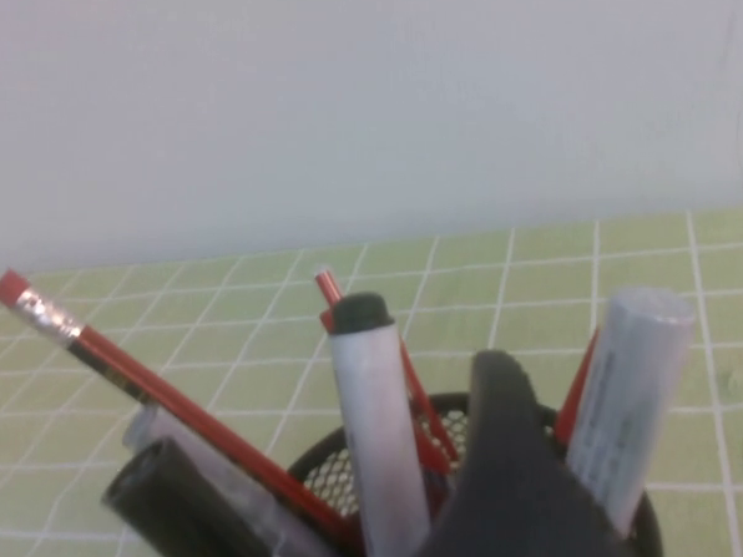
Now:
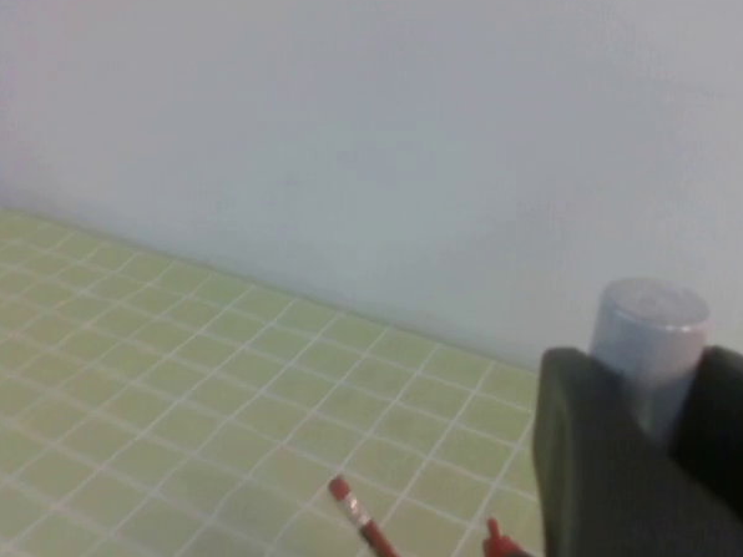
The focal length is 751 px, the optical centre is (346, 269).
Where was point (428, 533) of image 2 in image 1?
[326, 432]
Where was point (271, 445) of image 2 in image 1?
[118, 413]
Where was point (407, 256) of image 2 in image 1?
[230, 160]
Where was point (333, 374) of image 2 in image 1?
[186, 318]
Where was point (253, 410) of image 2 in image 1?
[93, 387]
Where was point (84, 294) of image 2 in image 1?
out of view
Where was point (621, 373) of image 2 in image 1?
on the gripper
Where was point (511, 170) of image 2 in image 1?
out of view
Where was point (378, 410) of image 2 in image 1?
[244, 333]
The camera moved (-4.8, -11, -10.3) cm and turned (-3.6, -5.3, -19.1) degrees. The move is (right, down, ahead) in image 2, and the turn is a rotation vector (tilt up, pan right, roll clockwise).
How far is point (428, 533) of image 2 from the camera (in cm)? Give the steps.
Same point in image 1: (326, 432)
Lens distortion: small
Corrected for the turn = (326, 432) rotated by (3.6, 5.3, 19.1) degrees = (350, 380)
Parallax in y = 380 - 533 = -153 px
Pixels from centre = 380 - 269 = 111 px
Depth = (focal length * move down - pixels from centre * move ahead) / parallax = (751 * (-11) - 111 * (-10.3)) / (-153) = (-8261 - (-1143.3)) / (-153) = -7117.7 / (-153) = 46.5 cm
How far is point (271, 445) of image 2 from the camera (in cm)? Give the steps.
Same point in image 1: (118, 413)
Lens distortion: small
Corrected for the turn = (118, 413) rotated by (3.6, 5.3, 19.1) degrees = (167, 294)
Parallax in y = 294 - 445 = -151 px
Pixels from centre = 294 - 269 = 25 px
Depth = (focal length * move down - pixels from centre * move ahead) / parallax = (751 * (-11) - 25 * (-10.3)) / (-151) = (-8261 - (-257.5)) / (-151) = -8003.5 / (-151) = 53.0 cm
